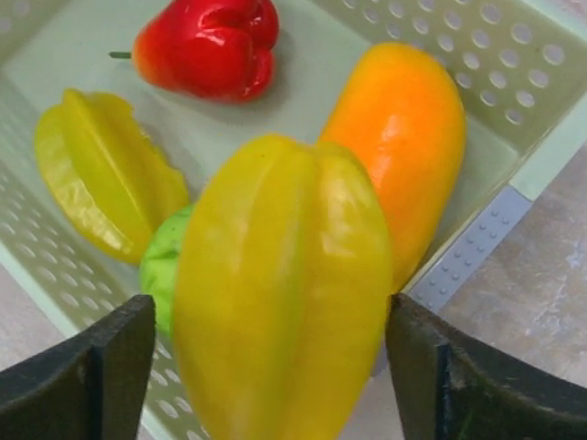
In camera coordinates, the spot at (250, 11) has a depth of 25.0 centimetres.
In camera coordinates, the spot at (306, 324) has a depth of 12.6 centimetres.
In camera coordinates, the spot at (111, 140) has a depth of 23.5 centimetres.
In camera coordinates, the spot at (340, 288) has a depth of 12.7 centimetres.
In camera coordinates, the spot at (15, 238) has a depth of 21.1 centimetres.
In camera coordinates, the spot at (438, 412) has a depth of 9.9 centimetres.
